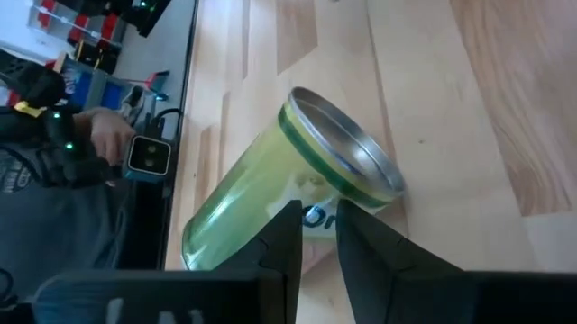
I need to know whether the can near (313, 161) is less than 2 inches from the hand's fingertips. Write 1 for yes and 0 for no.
1
